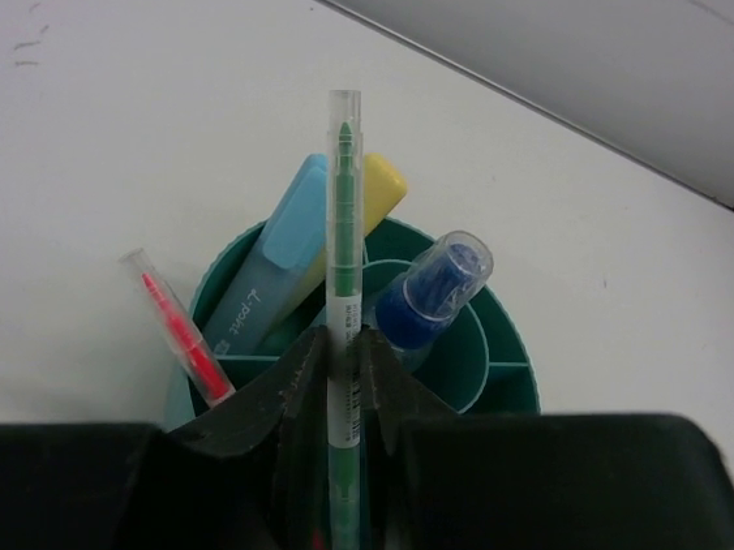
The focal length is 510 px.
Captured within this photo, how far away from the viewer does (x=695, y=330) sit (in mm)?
468

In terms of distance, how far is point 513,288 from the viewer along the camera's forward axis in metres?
0.39

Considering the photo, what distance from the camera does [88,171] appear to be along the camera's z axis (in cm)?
29.1

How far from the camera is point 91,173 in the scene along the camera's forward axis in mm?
291

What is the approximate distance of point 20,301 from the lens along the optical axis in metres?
0.24

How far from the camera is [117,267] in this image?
26.8 centimetres

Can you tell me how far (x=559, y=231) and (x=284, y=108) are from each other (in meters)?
0.26

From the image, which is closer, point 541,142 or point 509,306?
point 509,306

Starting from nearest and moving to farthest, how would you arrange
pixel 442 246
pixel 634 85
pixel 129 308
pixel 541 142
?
pixel 442 246
pixel 129 308
pixel 541 142
pixel 634 85

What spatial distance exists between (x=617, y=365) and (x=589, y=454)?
409 millimetres

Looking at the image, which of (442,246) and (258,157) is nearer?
(442,246)

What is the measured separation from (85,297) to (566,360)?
316 mm

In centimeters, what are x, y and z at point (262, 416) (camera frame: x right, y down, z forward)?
(-1.7, 2.3, 8.4)

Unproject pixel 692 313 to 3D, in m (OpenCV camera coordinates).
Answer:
(0.309, 0.036, 0.481)

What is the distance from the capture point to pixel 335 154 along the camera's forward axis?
13.2 cm

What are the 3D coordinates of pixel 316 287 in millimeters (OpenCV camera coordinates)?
(-21, 5, 215)

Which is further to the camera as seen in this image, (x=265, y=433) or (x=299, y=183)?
(x=299, y=183)

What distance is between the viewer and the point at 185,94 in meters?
0.35

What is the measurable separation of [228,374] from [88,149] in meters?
0.21

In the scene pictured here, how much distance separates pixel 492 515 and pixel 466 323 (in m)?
0.17

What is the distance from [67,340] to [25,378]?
0.077 ft

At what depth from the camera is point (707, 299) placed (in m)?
0.51

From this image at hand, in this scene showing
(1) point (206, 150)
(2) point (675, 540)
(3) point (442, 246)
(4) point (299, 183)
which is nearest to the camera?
(2) point (675, 540)
